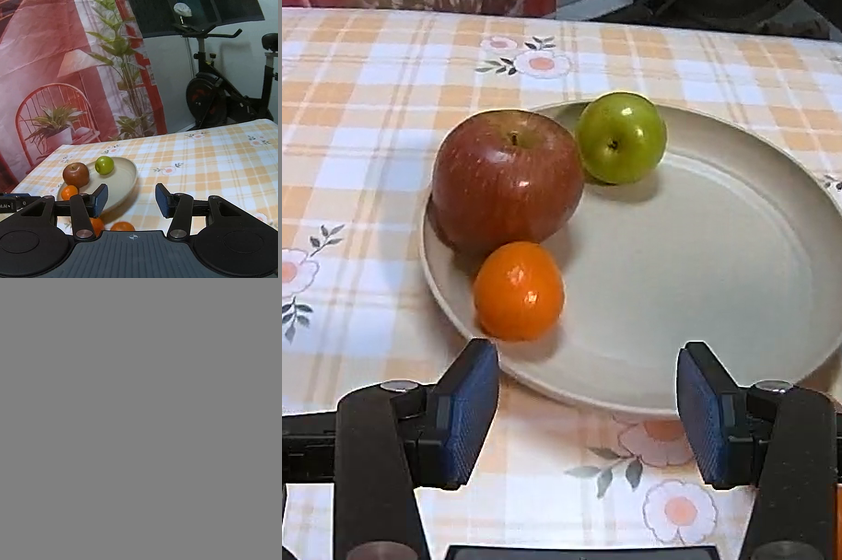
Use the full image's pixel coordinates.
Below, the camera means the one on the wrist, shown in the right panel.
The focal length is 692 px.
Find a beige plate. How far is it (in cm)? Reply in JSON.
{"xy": [744, 232], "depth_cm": 33.3}
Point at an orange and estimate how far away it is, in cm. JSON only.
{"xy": [518, 290], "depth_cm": 25.7}
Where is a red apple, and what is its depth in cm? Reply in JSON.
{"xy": [508, 177], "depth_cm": 27.3}
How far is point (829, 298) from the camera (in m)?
0.288
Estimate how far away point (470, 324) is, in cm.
25.7
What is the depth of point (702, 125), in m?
0.369
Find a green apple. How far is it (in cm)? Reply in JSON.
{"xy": [622, 138], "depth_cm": 33.0}
